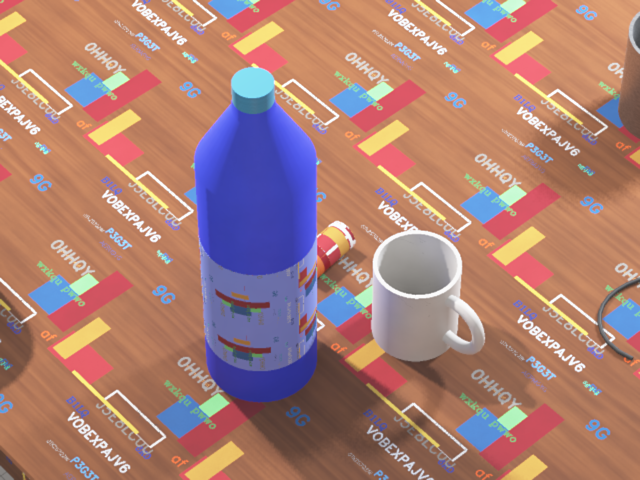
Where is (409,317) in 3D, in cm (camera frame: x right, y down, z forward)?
(6.9, 6.0, 180.9)

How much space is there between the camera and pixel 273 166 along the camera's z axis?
1641 millimetres

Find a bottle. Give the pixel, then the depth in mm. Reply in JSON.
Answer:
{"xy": [258, 244], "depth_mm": 1681}

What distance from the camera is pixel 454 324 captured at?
184.5 cm

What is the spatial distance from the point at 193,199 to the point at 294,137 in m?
0.326

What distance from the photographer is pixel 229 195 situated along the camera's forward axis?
1.649 metres

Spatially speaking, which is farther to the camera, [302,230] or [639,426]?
[639,426]

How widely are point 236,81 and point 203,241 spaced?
150mm

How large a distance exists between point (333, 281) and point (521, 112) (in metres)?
0.252

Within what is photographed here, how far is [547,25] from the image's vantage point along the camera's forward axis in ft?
6.887

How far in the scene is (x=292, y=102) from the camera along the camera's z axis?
203.7 centimetres

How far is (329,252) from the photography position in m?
1.896

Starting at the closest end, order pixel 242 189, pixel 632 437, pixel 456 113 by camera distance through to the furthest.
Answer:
pixel 242 189
pixel 632 437
pixel 456 113

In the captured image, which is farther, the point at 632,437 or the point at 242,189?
the point at 632,437

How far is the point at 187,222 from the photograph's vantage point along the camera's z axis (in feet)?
6.385

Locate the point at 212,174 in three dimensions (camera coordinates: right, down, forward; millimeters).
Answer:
(-76, -46, 1653)

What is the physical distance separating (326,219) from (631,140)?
10.93 inches

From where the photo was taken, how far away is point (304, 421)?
5.946ft
